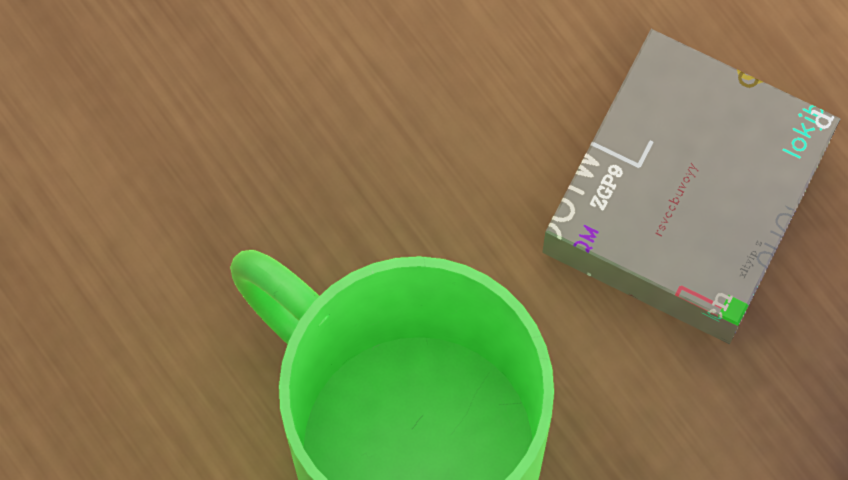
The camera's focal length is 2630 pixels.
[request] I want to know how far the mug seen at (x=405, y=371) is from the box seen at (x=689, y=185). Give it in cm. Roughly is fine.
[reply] 11 cm or so.
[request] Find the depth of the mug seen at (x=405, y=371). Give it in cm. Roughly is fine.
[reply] Approximately 88 cm.
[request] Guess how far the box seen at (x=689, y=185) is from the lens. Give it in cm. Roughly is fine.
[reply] Depth: 87 cm.
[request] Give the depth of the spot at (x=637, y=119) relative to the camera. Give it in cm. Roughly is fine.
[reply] The depth is 88 cm.
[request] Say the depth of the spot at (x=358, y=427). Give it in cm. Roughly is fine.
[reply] Its depth is about 88 cm.
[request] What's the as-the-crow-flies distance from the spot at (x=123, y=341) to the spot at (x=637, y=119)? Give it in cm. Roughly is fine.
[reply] Roughly 19 cm.
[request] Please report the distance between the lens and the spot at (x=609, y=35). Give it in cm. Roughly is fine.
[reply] Approximately 92 cm.
